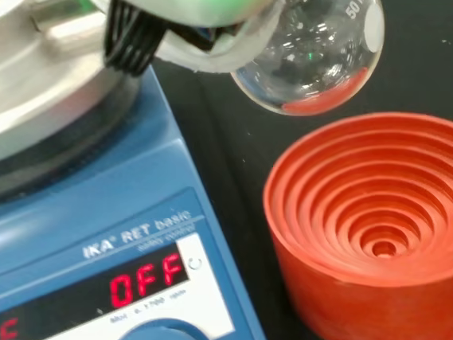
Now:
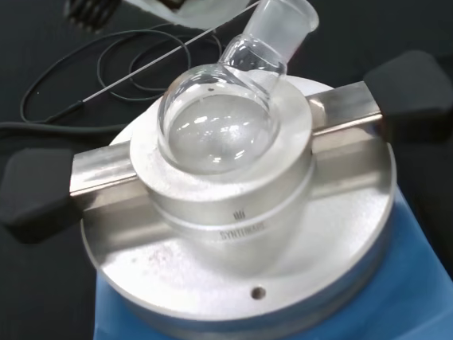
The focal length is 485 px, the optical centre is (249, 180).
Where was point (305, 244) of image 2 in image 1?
[21, 95]
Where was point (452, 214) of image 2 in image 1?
[243, 129]
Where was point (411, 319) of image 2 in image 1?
[136, 159]
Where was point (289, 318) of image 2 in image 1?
[9, 163]
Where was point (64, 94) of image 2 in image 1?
out of view
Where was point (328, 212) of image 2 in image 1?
[51, 73]
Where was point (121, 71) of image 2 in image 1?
out of view
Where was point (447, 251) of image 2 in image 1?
[234, 155]
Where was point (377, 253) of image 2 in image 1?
[104, 108]
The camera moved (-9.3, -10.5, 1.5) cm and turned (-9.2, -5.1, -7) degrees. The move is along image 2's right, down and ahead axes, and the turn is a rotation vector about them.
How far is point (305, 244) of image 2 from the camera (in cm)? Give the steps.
In image 1: (21, 95)
Lens distortion: small
With the camera's turn undone = (21, 95) rotated by (9.2, 5.1, 7) degrees = (79, -9)
Shift in y = -9 − 244 = -253 px
Pixels from centre = -9 − 180 = -189 px
Depth = (focal length × move down − pixels from centre × move ahead) / shift = (485 × (-10.5) − (-189) × 1.5) / (-253) = (-5092.5 − (-283.5)) / (-253) = -4809 / (-253) = 19.0 cm
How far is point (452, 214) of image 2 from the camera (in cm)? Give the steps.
In image 1: (243, 129)
Lens distortion: small
With the camera's turn undone = (243, 129) rotated by (9.2, 5.1, 7) degrees = (298, 50)
Shift in y = 50 − 214 = -164 px
Pixels from centre = 50 − 180 = -130 px
Depth = (focal length × move down − pixels from centre × move ahead) / shift = (485 × (-10.5) − (-130) × 1.5) / (-164) = (-5092.5 − (-195)) / (-164) = -4897.5 / (-164) = 29.9 cm
